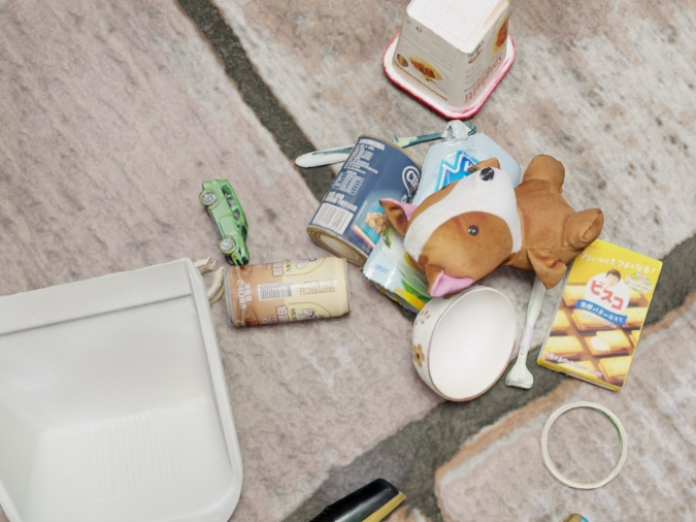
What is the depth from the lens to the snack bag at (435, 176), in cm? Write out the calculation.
Opposite edges: (492, 140), (378, 288)
Actual size across the line of sight ~ 18.5 cm
Apparent size = sqrt((492 - 378)**2 + (288 - 140)**2) = 187 px
Focal length ~ 950 px
Depth = focal length * actual size / apparent size = 950 * 18.5 / 187 = 94.0 cm
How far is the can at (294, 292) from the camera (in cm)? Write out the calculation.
Opposite edges: (225, 297), (348, 285)
Actual size across the line of sight ~ 11.9 cm
Apparent size = sqrt((348 - 225)**2 + (297 - 285)**2) = 124 px
Depth = focal length * actual size / apparent size = 950 * 11.9 / 124 = 91.2 cm
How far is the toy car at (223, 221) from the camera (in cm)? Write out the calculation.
Opposite edges: (212, 180), (246, 264)
Actual size across the line of sight ~ 8.9 cm
Apparent size = sqrt((246 - 212)**2 + (264 - 180)**2) = 91 px
Depth = focal length * actual size / apparent size = 950 * 8.9 / 91 = 92.9 cm
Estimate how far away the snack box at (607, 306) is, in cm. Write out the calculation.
Opposite edges: (624, 247), (578, 378)
Actual size across the line of sight ~ 13.9 cm
Apparent size = sqrt((624 - 578)**2 + (378 - 247)**2) = 139 px
Depth = focal length * actual size / apparent size = 950 * 13.9 / 139 = 95.0 cm
